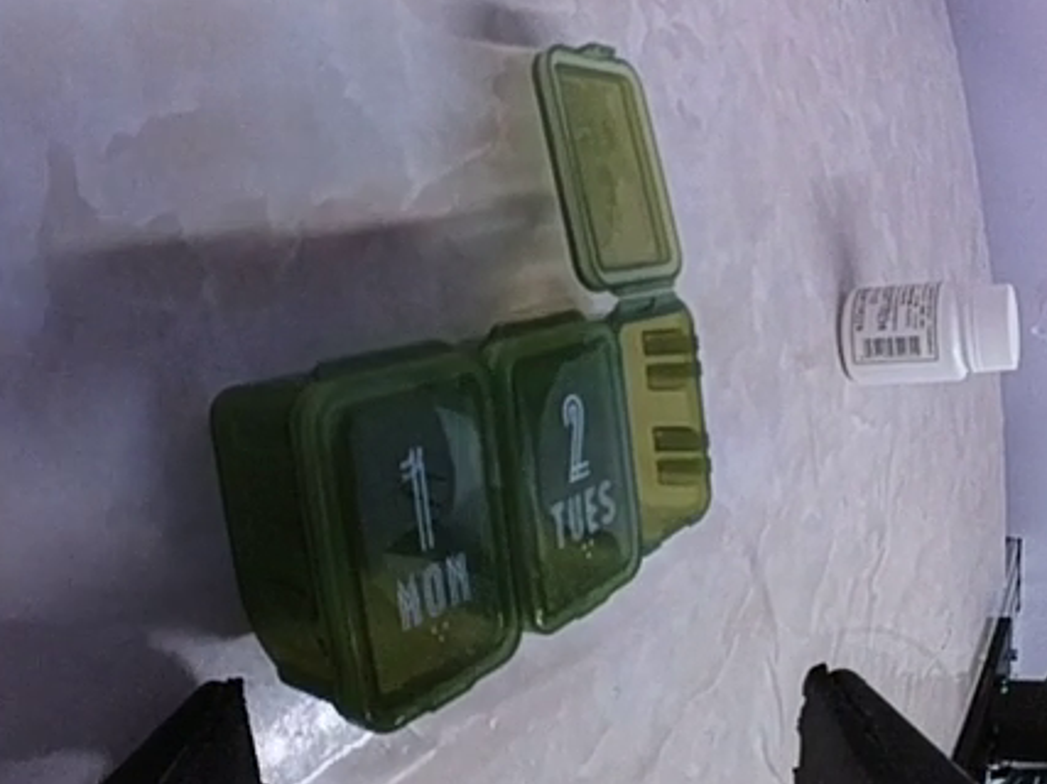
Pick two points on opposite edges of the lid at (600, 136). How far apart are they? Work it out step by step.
True size ≈ 4.0 cm
Edge pixels: (581, 49), (634, 288)
Size in the image = √((634 - 581)² + (288 - 49)²) = 245 px
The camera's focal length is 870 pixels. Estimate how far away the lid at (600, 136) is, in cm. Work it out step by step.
Distance from the camera = focal length × true size / size in the image = 870 × 4.0 / 245 = 14.2 cm
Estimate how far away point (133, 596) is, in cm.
8.9
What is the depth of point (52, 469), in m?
0.08
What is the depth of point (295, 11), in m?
0.12
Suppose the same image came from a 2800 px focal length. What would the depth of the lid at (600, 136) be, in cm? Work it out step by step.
Distance from the camera = focal length × true size / size in the image = 2800 × 4.0 / 245 = 45.7 cm
